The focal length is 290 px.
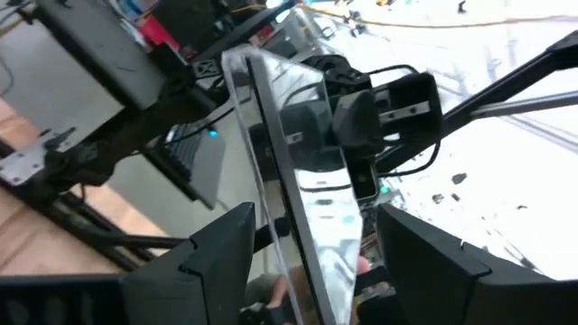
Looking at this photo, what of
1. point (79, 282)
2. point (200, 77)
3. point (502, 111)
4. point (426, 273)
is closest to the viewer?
point (79, 282)

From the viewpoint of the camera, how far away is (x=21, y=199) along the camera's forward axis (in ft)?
1.799

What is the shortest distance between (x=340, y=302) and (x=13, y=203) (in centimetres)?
67.8

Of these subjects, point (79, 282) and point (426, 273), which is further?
point (426, 273)

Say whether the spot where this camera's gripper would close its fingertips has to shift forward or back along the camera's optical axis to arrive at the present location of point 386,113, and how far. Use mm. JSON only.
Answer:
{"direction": "forward", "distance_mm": 164}

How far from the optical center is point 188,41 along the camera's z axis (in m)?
1.162

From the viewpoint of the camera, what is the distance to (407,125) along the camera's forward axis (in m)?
0.280

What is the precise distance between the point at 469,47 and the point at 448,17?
1.317 feet

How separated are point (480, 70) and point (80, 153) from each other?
3359 mm

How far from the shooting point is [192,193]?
1.006 m

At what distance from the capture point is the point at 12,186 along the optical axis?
0.535 metres

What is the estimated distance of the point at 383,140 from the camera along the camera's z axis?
26.5 cm

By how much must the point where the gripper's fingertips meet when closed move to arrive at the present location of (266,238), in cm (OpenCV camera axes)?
(-6.6, 14.8, 55.5)

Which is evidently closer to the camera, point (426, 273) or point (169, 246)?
point (426, 273)

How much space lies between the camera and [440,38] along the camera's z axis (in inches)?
126.10

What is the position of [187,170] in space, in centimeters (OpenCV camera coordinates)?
(-35.2, 1.7, 98.8)

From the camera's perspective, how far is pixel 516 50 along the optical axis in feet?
7.925

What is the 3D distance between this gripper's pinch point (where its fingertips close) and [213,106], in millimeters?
435

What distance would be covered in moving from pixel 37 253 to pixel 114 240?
0.129 metres

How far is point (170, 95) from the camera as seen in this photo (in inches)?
19.06

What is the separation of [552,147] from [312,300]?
373.8cm

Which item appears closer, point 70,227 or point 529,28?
point 70,227

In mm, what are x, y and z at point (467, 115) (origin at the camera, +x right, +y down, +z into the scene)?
(358, -102, 591)

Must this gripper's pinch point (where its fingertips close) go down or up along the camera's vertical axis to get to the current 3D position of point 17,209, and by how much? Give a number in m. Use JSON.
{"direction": "down", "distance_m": 0.064}

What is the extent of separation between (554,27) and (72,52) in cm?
284.3

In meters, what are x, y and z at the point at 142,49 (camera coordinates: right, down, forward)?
(-0.546, -0.424, 1.060)

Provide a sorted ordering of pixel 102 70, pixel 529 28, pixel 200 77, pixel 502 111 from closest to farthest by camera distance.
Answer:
pixel 200 77 → pixel 502 111 → pixel 102 70 → pixel 529 28
